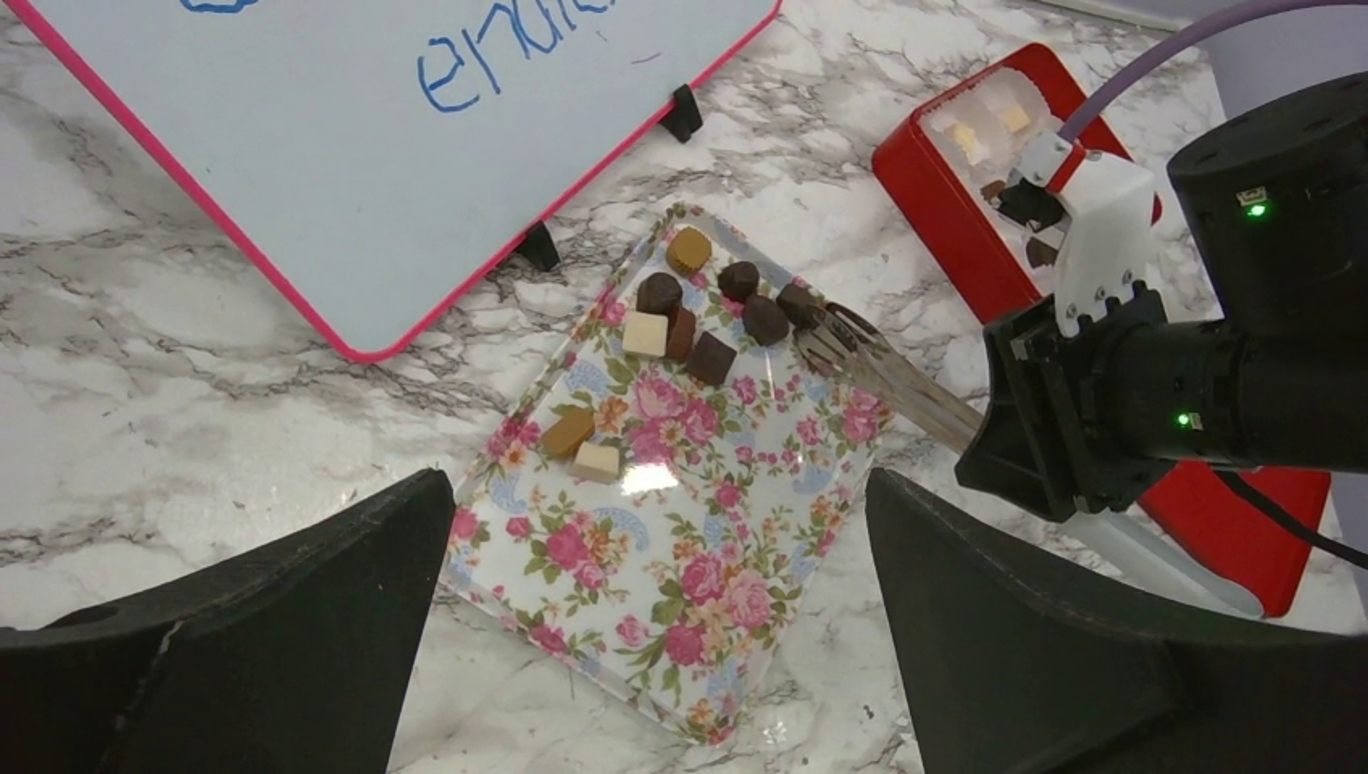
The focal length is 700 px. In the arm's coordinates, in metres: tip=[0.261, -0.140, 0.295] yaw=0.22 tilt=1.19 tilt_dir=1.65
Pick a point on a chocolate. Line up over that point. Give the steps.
Chocolate: at (710, 358)
Where the gripper would land: (517, 561)
Gap right in the picture ≈ 0.111 m
Gap up in the picture ≈ 0.127 m
Picture right, in the arm's axes = (cos(yaw), sin(yaw)) = (cos(0.22), sin(0.22)) = (0.976, 0.218)
Picture up, in the arm's axes = (-sin(yaw), cos(yaw)) = (-0.218, 0.976)
Move = gap right * picture right + gap up * picture up = 0.111 * (0.976, 0.218) + 0.127 * (-0.218, 0.976) = (0.081, 0.148) m
Target = tip + move = (0.261, -0.140) + (0.081, 0.148) = (0.342, 0.008) m
Length of the move = sqrt(0.081^2 + 0.148^2) = 0.169 m
Lined up before the move (within 0.02 m)? 0.169 >= 0.02, so no
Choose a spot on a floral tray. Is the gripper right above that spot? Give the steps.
Floral tray: at (679, 645)
Where the gripper would land: (517, 561)
Gap right in the picture ≈ 0.099 m
Gap up in the picture ≈ -0.049 m
Picture right, in the arm's axes = (cos(yaw), sin(yaw)) = (cos(0.22), sin(0.22)) = (0.976, 0.218)
Picture up, in the arm's axes = (-sin(yaw), cos(yaw)) = (-0.218, 0.976)
Move = gap right * picture right + gap up * picture up = 0.099 * (0.976, 0.218) + (-0.049) * (-0.218, 0.976) = (0.107, -0.026) m
Target = tip + move = (0.261, -0.140) + (0.107, -0.026) = (0.368, -0.166) m
Length of the move = sqrt(0.107^2 + (-0.026)^2) = 0.110 m
Lined up (within 0.02 m)? 0.110 >= 0.02, so no
